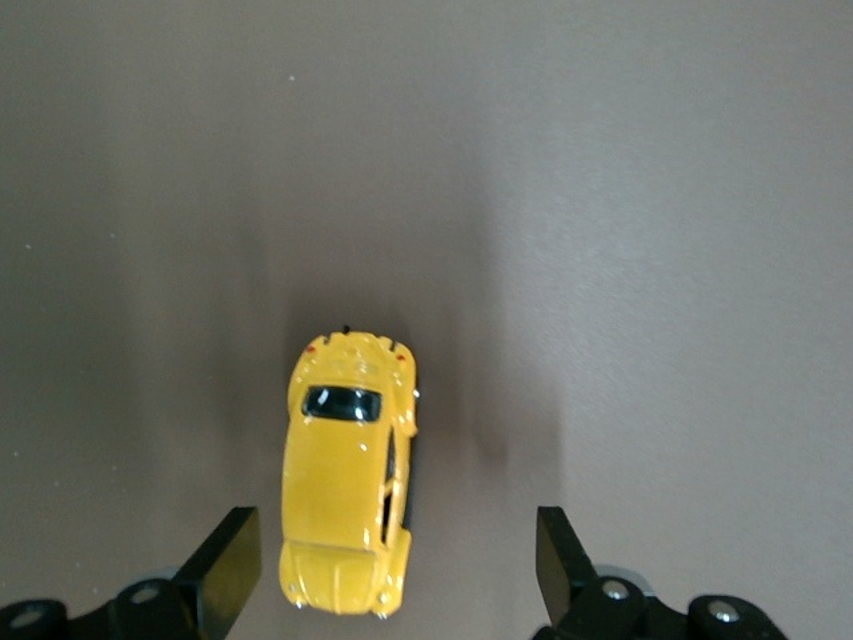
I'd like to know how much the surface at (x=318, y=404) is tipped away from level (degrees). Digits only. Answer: 26
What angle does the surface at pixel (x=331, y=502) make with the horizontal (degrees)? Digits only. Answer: 2
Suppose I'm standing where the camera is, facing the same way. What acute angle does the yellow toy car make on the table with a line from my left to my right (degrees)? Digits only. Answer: 87
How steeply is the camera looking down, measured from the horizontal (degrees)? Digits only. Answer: 82
